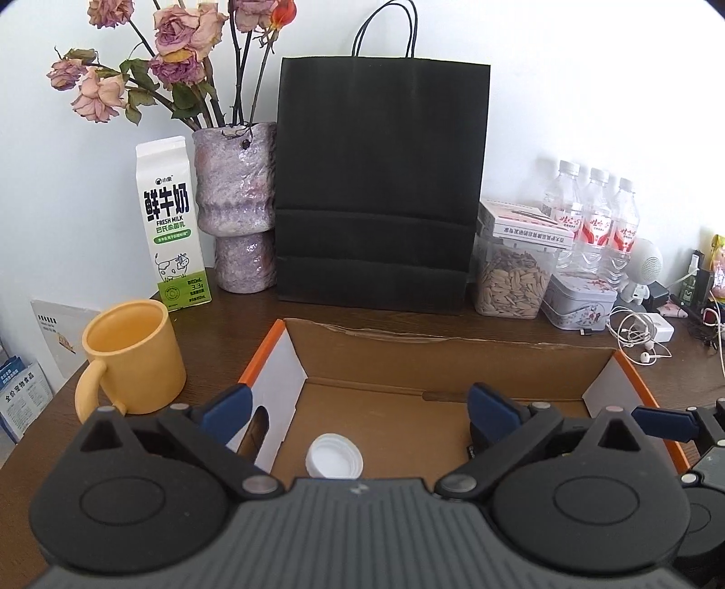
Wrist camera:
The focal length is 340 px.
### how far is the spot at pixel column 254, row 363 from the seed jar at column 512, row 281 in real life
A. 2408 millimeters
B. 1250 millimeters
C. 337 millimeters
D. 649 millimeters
C

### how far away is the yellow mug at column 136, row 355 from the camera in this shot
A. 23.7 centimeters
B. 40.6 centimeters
A

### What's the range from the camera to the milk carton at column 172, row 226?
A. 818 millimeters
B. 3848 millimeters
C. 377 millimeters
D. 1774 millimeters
C

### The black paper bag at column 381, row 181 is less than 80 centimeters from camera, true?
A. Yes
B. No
A

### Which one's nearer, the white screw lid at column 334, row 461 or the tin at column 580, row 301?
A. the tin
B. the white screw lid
B

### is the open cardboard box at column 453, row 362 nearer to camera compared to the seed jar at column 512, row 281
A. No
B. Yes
B

